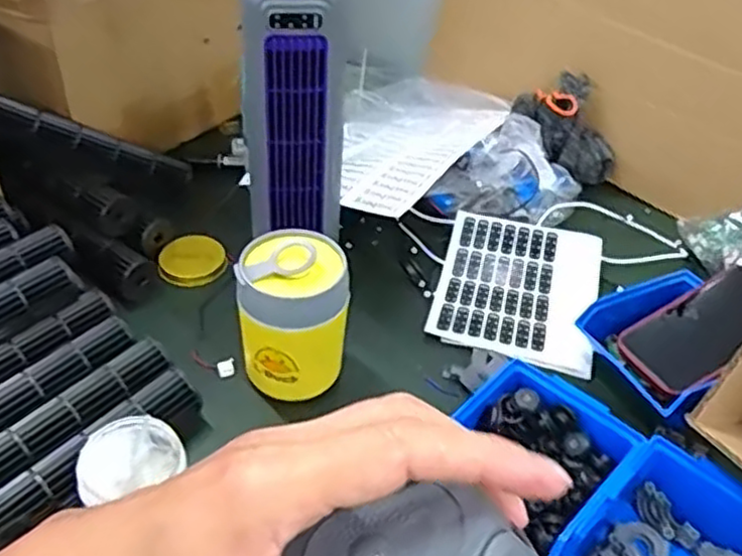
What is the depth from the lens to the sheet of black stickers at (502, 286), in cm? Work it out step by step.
Opposite edges: (428, 312), (592, 356)
True size across the line of sight ≈ 17.6 cm
Size in the image = √((592 - 428)² + (356 - 312)²) = 170 px
Focal length ≈ 710 px
Depth = focal length · true size / size in the image = 710 · 17.6 / 170 = 73.5 cm
